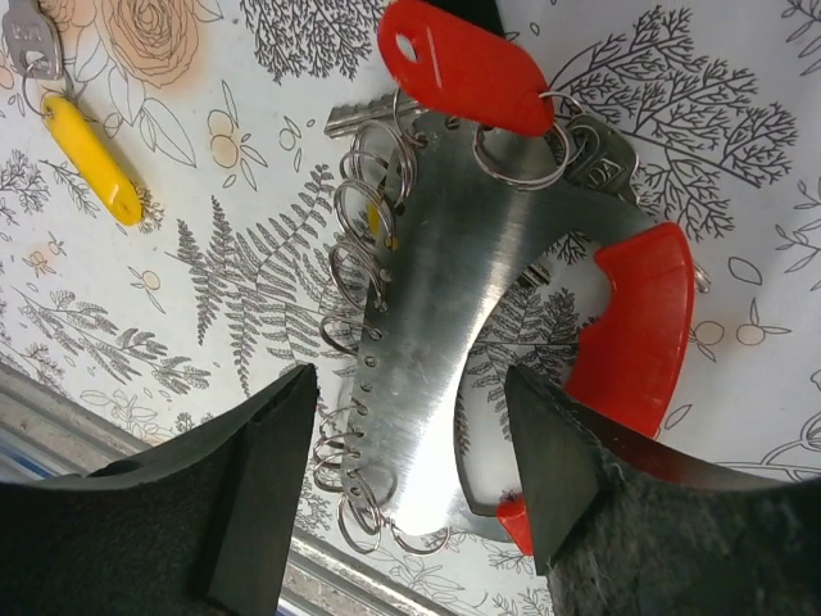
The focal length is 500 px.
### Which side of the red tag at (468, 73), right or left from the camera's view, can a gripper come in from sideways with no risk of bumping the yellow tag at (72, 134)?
Right

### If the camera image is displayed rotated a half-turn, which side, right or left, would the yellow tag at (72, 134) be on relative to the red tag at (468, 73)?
Right

